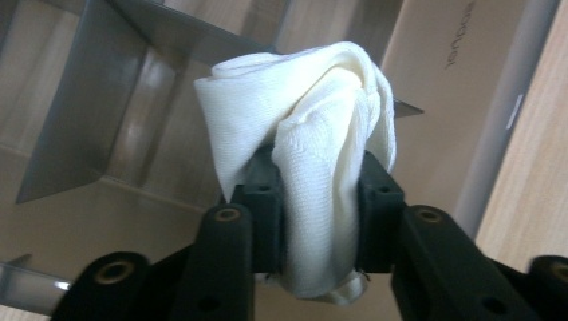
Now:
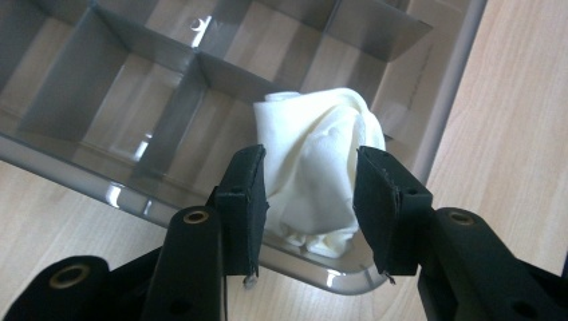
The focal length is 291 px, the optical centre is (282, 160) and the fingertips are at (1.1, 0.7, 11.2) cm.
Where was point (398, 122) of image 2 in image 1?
[432, 85]
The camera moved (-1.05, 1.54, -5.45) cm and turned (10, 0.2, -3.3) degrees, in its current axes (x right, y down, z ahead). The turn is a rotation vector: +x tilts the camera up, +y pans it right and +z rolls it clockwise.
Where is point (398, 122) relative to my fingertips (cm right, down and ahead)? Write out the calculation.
Same point in image 1: (432, 85)
Lens distortion: small
Without the rotation = (432, 85) rotated by (-10, -0.2, 3.3) degrees = (429, 146)
Shift in x = 429 - 398 = 31 px
Pixels from centre = 429 - 282 = 147 px
Depth = (focal length · move right - pixels from centre · move ahead) / shift = (291 · (-1.05) - 147 · (-5.45)) / 31 = (-305.55 - (-801.15)) / 31 = 495.6 / 31 = 16.0 cm
Right of the camera = (x - centre x) · depth / focal length = (398 - 282) · 16.0 / 291 = 6.4 cm
Down from the camera = (y - centre y) · depth / focal length = (122 - 160) · 16.0 / 291 = -2.1 cm
Offset = (right, down, depth) - fingertips = (6.4, -2.1, 16.0) - (1.1, 0.7, 11.2) = (5.3, -2.8, 4.8) cm
Between the fingers? no
